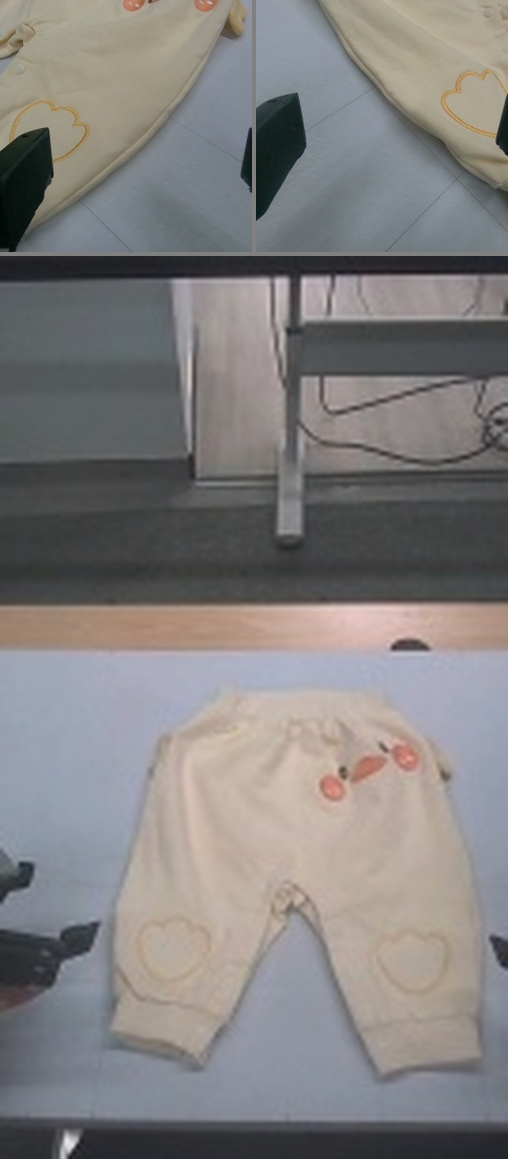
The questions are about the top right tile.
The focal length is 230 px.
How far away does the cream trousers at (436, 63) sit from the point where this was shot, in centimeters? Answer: 17.6 centimeters
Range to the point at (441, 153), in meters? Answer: 0.163 meters
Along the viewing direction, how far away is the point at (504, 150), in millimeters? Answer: 90 millimeters
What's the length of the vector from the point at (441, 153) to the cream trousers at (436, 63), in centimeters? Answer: 6.9 centimeters
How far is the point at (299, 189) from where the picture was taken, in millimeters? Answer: 142 millimeters
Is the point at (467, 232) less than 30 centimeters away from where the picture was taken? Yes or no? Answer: yes
